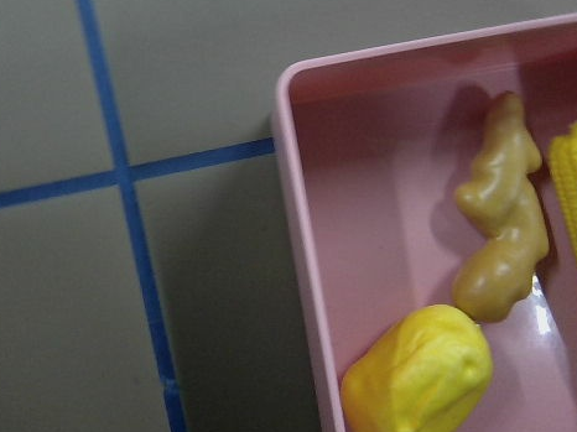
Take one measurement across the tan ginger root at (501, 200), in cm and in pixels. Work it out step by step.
Physical size ~ 13.6 cm
Endpoints: (498, 321), (504, 94)
Apparent size = sqrt((504 - 498)**2 + (321 - 94)**2) = 227 px
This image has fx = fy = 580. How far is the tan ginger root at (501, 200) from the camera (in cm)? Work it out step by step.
Distance = focal length * physical size / apparent size = 580 * 13.6 / 227 = 34.7 cm
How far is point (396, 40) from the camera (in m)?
0.36
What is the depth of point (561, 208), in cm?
36.3
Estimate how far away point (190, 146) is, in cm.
35.5
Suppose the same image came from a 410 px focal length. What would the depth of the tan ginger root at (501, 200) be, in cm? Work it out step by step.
Distance = focal length * physical size / apparent size = 410 * 13.6 / 227 = 24.6 cm
